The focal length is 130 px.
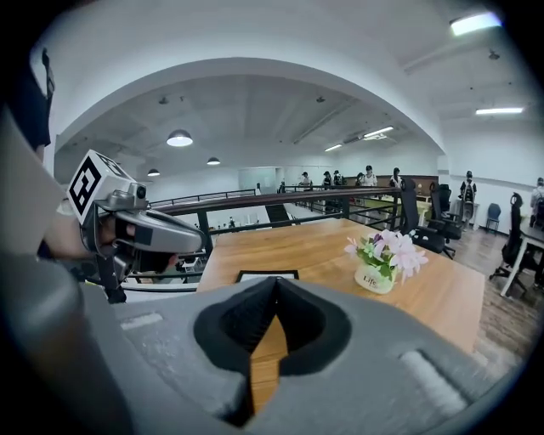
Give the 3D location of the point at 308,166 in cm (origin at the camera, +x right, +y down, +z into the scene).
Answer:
(166.0, -234.9, 604.9)

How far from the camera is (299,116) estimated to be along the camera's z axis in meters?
3.66

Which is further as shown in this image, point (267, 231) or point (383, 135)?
point (383, 135)

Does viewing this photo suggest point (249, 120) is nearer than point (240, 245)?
No

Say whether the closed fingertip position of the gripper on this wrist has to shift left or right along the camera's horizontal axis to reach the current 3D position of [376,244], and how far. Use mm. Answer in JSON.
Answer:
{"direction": "right", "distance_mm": 260}

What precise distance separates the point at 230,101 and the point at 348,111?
3.53 meters

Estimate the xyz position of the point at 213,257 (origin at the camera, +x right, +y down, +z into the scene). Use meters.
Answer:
(-0.283, 0.201, 0.538)

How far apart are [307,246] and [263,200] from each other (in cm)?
49.0

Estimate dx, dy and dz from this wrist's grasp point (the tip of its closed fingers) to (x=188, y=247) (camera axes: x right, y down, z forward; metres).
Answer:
(-0.092, -0.015, 0.020)

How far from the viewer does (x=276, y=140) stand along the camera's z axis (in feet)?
17.80

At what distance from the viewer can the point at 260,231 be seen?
852 mm

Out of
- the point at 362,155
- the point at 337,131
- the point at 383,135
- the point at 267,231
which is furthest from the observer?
the point at 362,155

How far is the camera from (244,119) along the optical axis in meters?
3.58

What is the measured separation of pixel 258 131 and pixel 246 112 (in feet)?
4.26

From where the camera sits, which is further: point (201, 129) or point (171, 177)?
point (171, 177)

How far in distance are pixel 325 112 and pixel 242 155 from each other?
3.64m

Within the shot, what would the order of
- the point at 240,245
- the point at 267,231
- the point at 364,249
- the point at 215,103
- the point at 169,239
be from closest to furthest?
1. the point at 169,239
2. the point at 364,249
3. the point at 240,245
4. the point at 267,231
5. the point at 215,103

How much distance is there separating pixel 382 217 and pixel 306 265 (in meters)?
2.90

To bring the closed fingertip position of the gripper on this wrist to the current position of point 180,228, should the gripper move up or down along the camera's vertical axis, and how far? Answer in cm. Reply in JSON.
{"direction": "up", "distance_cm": 3.7}

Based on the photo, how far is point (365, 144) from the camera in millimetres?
4738

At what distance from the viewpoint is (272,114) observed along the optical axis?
346.0 cm

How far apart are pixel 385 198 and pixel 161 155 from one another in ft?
24.84

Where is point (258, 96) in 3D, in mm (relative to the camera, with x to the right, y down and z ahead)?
(-428, -3011, 2577)

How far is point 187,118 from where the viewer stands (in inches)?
112.19

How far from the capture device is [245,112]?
3225 millimetres

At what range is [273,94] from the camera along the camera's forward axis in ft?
8.37

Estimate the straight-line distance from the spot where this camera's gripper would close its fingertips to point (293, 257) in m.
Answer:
0.45
